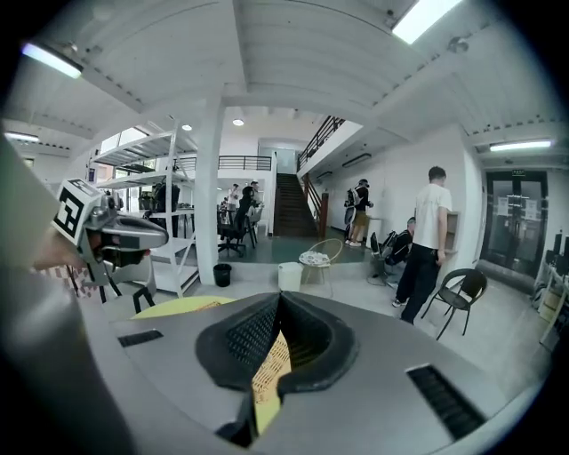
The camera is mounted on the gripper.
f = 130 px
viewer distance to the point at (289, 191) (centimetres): 556
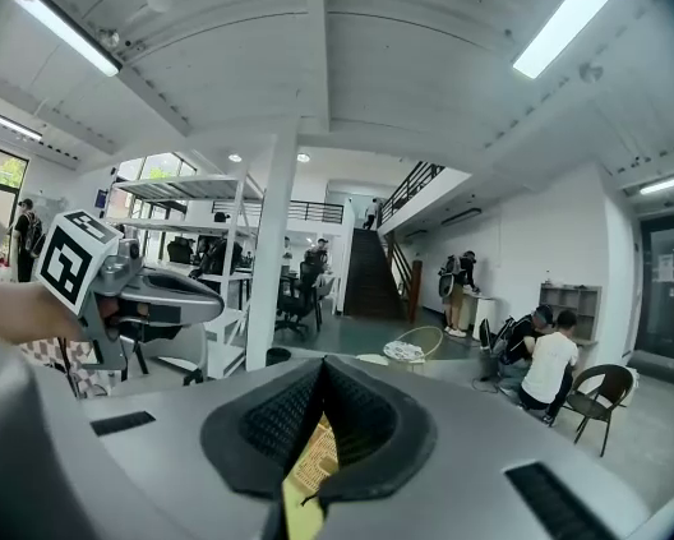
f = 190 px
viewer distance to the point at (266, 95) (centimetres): 146
